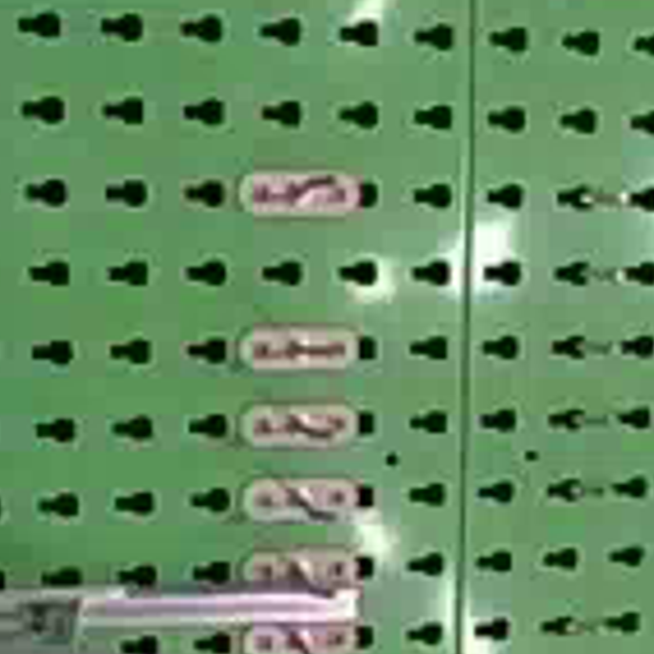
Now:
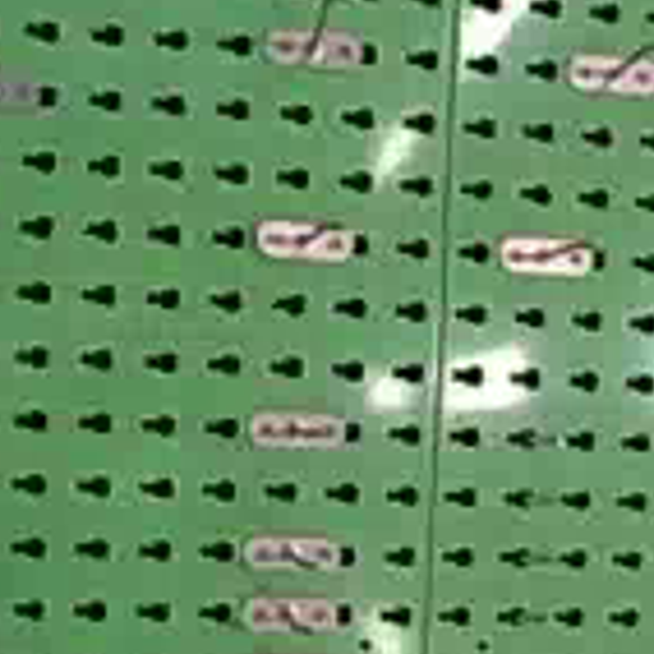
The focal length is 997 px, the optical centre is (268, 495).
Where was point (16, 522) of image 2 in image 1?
out of view
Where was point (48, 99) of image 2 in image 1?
out of view
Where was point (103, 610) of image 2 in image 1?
[71, 429]
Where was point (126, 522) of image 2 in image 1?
[93, 319]
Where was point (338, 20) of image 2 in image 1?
out of view
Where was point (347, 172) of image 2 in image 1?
out of view
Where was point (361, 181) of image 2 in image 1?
out of view
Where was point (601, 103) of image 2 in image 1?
out of view
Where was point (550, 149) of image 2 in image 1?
out of view
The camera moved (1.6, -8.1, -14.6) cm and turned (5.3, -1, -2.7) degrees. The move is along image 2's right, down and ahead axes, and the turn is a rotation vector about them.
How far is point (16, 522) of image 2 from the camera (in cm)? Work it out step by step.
Match in image 1: out of view, so can't triangulate
Depth by eye ≈ 78.8 cm
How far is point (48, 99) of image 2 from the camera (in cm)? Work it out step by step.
Match in image 1: out of view, so can't triangulate
Depth by eye ≈ 77.5 cm
